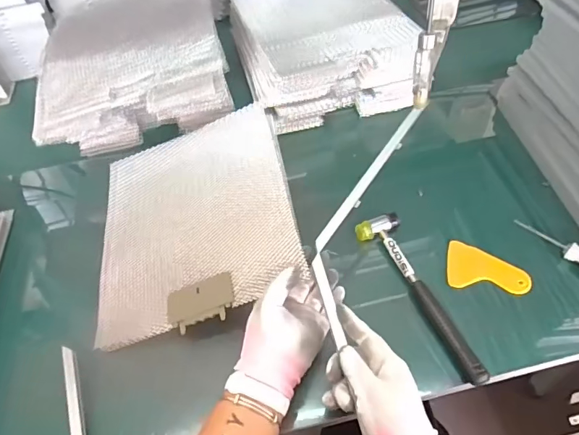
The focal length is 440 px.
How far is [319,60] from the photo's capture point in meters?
0.709

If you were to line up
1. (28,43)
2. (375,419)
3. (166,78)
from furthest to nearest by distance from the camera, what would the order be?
(28,43), (166,78), (375,419)

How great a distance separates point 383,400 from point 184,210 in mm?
364

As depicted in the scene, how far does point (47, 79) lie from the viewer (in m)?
0.670

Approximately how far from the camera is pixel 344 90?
0.783 metres

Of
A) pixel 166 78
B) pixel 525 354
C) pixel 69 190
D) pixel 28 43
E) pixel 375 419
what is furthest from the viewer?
pixel 69 190

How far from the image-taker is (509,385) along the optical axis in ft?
3.691

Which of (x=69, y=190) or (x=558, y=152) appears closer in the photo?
(x=558, y=152)

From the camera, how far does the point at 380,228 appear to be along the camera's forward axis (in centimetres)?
60.0

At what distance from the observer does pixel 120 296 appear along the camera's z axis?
0.563 metres

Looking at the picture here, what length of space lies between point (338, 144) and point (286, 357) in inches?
18.93

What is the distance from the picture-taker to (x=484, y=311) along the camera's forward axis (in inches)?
34.50

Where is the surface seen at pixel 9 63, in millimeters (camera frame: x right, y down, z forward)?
(-555, -305, 868)

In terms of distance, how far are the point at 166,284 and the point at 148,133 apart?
33.5 centimetres

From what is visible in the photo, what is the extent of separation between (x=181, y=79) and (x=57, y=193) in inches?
24.55

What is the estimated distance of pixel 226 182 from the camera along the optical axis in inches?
24.57

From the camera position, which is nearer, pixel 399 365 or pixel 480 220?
pixel 399 365

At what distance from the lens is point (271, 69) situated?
70.2 cm

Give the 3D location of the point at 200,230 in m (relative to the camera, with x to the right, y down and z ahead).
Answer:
(-0.120, 0.018, 0.591)

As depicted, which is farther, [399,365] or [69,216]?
[69,216]

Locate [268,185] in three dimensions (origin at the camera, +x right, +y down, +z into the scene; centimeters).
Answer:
(-2.9, -4.2, 58.8)

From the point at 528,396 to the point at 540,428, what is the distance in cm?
8.3
